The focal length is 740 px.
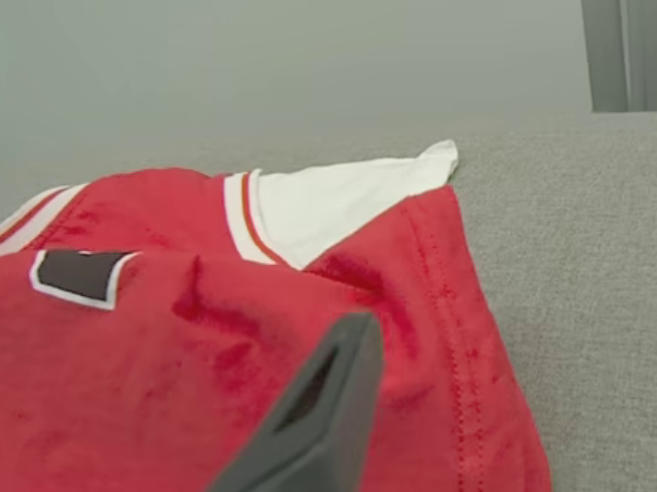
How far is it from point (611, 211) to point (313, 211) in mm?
153

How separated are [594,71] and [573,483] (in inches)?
24.08

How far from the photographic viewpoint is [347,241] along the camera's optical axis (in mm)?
242

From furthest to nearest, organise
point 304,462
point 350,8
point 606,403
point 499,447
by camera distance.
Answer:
point 350,8 → point 606,403 → point 499,447 → point 304,462

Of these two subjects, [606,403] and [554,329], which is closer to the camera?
[606,403]

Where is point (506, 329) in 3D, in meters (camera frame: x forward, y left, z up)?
(0.270, -0.066, -0.032)

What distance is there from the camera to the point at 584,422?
0.22 meters

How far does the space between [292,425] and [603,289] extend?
0.21 m

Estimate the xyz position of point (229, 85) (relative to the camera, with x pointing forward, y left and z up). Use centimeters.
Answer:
(95.2, 11.4, 19.3)

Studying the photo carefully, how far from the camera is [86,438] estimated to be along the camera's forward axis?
251 mm

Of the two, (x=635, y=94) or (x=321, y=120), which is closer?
(x=635, y=94)

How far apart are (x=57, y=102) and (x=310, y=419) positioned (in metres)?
1.09

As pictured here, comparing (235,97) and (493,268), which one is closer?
(493,268)

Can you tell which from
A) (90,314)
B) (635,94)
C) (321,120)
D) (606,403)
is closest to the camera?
(606,403)

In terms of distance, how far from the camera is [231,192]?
1.354ft

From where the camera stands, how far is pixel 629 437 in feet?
0.69

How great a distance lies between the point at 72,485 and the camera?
25.0 cm

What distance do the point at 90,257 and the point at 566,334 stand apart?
0.535ft

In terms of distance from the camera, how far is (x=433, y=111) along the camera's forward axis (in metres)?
0.84

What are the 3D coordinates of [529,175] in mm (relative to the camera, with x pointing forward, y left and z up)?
(373, -103, 37)

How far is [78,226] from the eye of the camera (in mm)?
406

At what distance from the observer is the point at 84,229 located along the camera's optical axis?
405mm

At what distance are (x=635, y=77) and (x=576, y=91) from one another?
0.06m
